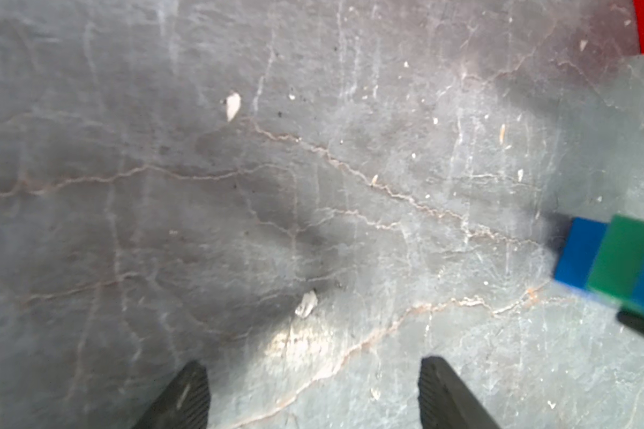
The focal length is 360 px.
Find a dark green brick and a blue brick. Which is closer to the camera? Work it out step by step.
Dark green brick: at (626, 244), depth ≈ 15.2 cm
Blue brick: at (586, 231), depth ≈ 17.2 cm
Depths: 15.2 < 17.2
Answer: dark green brick
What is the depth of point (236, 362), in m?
0.102
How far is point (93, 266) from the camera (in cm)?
8.3
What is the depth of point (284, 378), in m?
0.110
